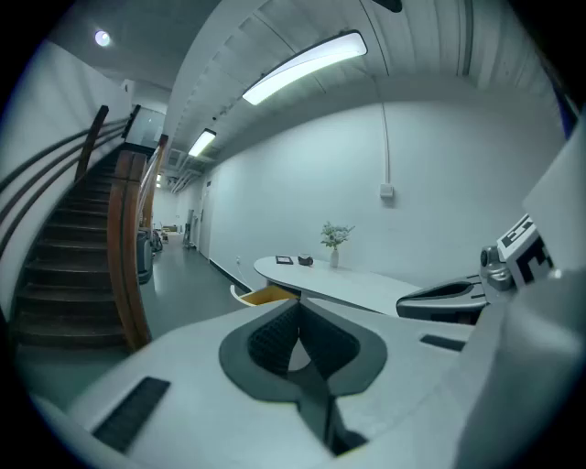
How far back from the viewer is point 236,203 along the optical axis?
201.0cm

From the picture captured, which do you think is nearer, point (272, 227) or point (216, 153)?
point (272, 227)

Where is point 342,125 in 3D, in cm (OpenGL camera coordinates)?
(43.8, 101.5, -106.5)

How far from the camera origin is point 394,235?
0.821 metres

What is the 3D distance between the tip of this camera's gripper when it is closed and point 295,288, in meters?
0.525

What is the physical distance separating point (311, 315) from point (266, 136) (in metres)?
2.199

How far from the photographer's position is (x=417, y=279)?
27.93 inches

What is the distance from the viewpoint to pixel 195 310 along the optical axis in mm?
1154

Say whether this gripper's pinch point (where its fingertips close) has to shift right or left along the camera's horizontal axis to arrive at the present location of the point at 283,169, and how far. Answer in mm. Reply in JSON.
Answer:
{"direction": "left", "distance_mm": 150}

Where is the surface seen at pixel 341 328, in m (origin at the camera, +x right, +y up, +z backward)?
(0.024, -0.052, -0.064)

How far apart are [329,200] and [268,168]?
95.4 centimetres

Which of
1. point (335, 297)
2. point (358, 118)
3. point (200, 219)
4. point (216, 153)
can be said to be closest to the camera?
point (335, 297)

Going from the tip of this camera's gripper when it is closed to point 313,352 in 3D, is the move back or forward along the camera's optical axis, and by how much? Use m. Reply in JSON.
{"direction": "back", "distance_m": 0.026}

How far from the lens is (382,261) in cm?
85.7

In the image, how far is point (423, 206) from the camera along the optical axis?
2.329 ft

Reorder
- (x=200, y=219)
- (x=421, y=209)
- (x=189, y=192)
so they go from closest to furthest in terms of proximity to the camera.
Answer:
(x=421, y=209) < (x=200, y=219) < (x=189, y=192)

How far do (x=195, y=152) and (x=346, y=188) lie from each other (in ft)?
9.558

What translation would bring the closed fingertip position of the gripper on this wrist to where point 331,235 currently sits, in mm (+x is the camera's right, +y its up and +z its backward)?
(212, 37, -724)

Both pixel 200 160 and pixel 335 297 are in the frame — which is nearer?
pixel 335 297

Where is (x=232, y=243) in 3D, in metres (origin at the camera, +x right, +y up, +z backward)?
(-0.989, -0.155, -2.024)

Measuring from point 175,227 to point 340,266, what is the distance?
5331 mm

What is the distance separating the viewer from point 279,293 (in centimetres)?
81.6

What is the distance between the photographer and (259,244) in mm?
1621

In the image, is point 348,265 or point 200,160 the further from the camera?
point 200,160

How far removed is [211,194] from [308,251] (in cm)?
271.3

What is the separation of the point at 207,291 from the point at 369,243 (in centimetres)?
193.4

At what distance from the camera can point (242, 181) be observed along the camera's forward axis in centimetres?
197.2
